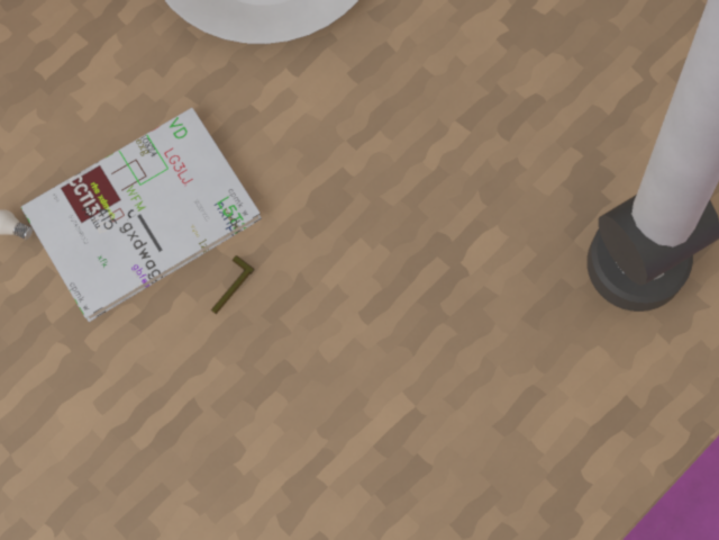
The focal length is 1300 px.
Question: Estimate depth: the bulb at column 9, row 225.
1: 43.4 in 2: 87.6 in
Answer: 1

Question: From this vantage point, how far off is the book at column 140, row 214?
1: 77.6 in 2: 43.6 in 3: 138.1 in 4: 24.5 in
Answer: 2

Question: Find the distance between the hex key at column 235, row 285 and the book at column 140, row 214.
1: 4.0 in 2: 6.2 in
Answer: 1

Question: How far is the hex key at column 235, row 285 from me, looking through this camera?
1: 43.1 in 2: 28.5 in 3: 18.8 in
Answer: 1

Question: Are the camera and pixel column 333, row 9 separated by more than 64 in?
1: Yes 2: No
Answer: 2

Question: Tell me how far into the scene pixel column 210, row 245 sits, measured from the camera.
1: 20.9 in 2: 43.6 in
Answer: 2

Question: I wonder if pixel column 653, row 170 is further away from the camera than pixel column 171, row 128.
1: No 2: Yes
Answer: 1

